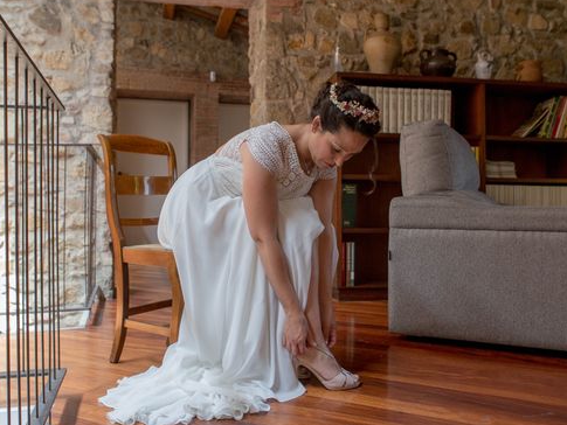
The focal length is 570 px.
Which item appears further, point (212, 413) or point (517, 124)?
point (517, 124)

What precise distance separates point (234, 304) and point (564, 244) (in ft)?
4.40

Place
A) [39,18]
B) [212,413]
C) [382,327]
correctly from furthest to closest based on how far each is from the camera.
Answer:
[39,18], [382,327], [212,413]

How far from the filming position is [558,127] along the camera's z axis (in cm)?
406

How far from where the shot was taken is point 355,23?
13.7ft

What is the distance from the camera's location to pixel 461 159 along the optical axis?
2.74m

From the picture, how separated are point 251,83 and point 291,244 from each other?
2.76 metres

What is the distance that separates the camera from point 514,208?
2386 mm

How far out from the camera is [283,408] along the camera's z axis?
173cm

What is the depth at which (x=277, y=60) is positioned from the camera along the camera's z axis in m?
4.02

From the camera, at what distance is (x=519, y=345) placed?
2396 millimetres

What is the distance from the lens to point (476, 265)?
7.93ft

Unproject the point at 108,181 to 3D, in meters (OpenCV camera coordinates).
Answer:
(-0.67, -0.12, 2.19)

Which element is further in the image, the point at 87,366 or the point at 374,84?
the point at 374,84

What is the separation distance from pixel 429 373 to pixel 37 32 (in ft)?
10.6

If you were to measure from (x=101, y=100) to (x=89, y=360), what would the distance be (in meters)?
2.09

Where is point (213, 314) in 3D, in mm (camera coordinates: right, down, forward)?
(-231, 335, 1892)

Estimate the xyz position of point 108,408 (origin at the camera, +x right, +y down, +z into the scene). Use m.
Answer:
(-0.52, 0.58, 1.71)

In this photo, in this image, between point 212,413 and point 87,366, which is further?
point 87,366

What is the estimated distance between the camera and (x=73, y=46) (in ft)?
12.4

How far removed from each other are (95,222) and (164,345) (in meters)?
1.63

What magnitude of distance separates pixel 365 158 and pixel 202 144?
10.6ft

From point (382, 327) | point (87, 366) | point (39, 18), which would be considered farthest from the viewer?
point (39, 18)
